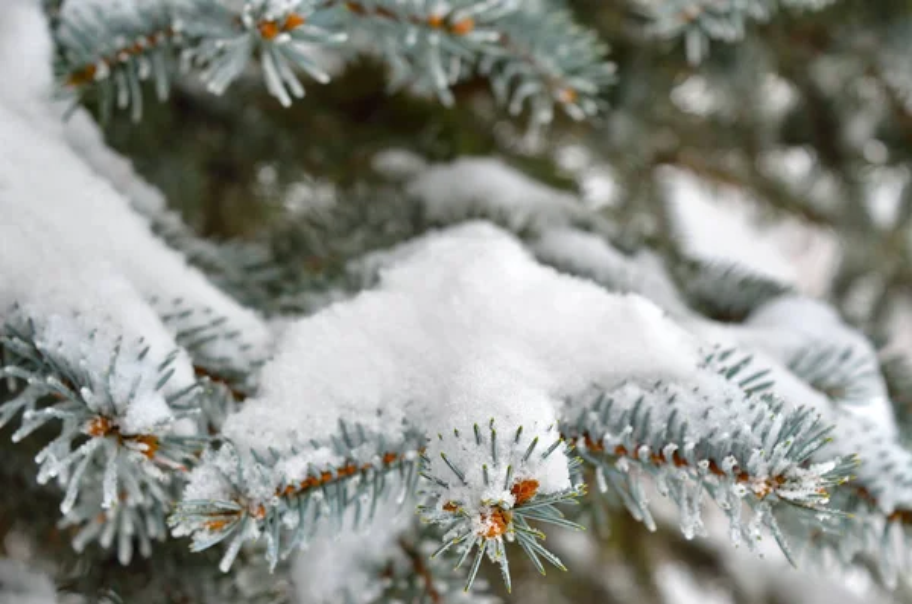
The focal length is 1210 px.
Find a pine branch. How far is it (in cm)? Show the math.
Location: (291, 492)
Endpoints: (169, 522), (415, 461)
Size in pixels = sqrt((415 - 169)^2 + (522 - 461)^2) = 253 px
Physical size ≈ 9.0 cm
Distance = focal length * physical size / size in pixels = 1210 * 9.0 / 253 = 43.0 cm
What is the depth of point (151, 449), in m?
0.425
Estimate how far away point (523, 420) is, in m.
0.415
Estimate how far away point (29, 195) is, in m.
0.482
